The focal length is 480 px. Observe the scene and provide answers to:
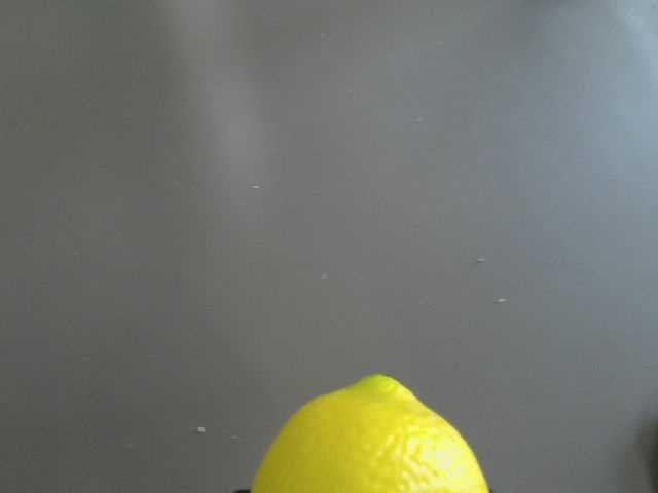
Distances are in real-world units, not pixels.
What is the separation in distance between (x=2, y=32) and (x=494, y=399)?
36.9cm

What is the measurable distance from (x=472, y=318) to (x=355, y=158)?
12.0 cm

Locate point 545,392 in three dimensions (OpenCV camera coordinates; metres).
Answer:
(0.119, 0.079, 0.262)

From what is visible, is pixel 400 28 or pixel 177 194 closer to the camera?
pixel 177 194

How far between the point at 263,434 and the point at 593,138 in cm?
29.0

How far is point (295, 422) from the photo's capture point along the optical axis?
4.70 inches

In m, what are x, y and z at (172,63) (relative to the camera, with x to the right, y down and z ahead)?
(-0.101, -0.120, 0.307)

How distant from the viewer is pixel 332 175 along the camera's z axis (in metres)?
0.294

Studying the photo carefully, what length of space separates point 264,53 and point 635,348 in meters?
0.295

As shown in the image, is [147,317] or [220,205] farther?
[220,205]

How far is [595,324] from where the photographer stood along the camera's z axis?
0.281 metres

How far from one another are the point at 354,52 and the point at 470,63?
8.4 centimetres

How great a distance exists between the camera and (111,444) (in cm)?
22.6

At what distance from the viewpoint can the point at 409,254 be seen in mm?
281

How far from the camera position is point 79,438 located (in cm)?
22.5

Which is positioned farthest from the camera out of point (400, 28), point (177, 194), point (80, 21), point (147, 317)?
point (400, 28)

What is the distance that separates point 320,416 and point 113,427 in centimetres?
15.9

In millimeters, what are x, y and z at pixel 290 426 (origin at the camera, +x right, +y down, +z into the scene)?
(-10, 45, 120)

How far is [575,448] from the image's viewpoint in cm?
25.4

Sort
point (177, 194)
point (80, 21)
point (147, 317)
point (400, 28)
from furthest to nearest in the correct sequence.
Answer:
point (400, 28) → point (80, 21) → point (177, 194) → point (147, 317)

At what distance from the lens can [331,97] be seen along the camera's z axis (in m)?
0.314

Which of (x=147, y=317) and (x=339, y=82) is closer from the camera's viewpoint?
(x=147, y=317)

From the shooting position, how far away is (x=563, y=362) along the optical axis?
27.0 cm
